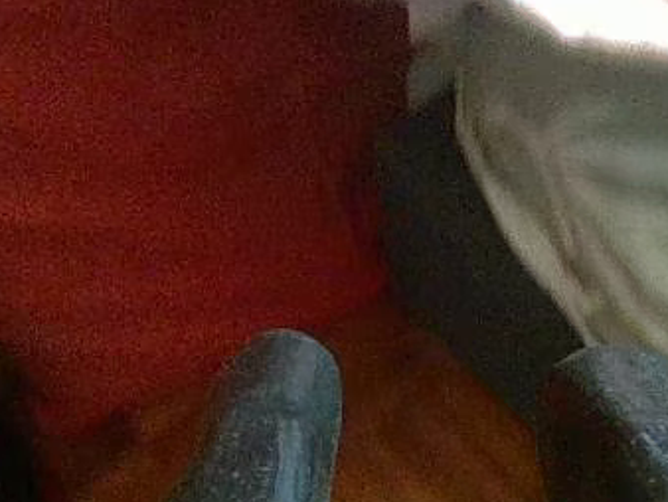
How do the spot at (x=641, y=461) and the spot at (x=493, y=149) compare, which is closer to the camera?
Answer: The spot at (x=641, y=461).
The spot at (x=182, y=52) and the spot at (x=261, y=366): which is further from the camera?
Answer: The spot at (x=182, y=52).
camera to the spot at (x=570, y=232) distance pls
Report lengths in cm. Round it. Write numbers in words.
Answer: Thirty-nine centimetres.
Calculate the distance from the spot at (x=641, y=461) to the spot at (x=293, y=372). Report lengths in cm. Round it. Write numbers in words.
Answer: Four centimetres.
